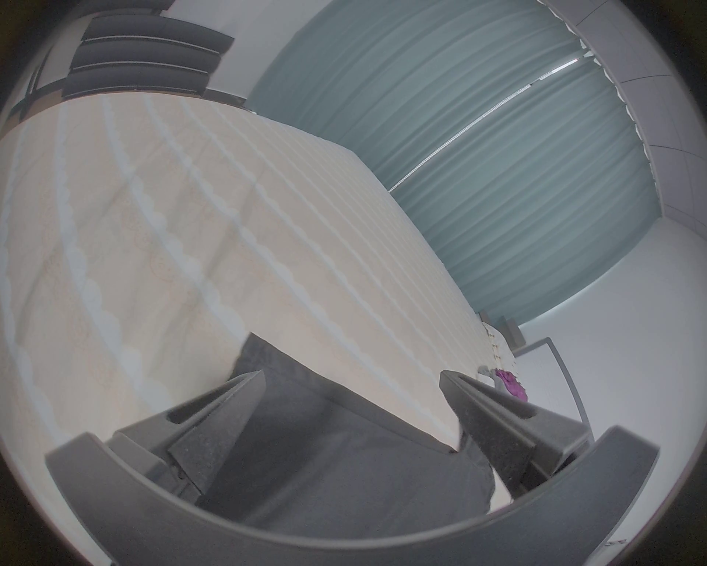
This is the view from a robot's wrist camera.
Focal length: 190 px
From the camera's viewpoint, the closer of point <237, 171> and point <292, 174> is point <237, 171>.
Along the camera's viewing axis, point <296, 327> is 180 millimetres out.
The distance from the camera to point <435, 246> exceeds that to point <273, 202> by 1127 millimetres.
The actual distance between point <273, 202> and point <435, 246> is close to 1361 millimetres.
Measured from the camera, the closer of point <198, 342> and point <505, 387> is point <198, 342>.
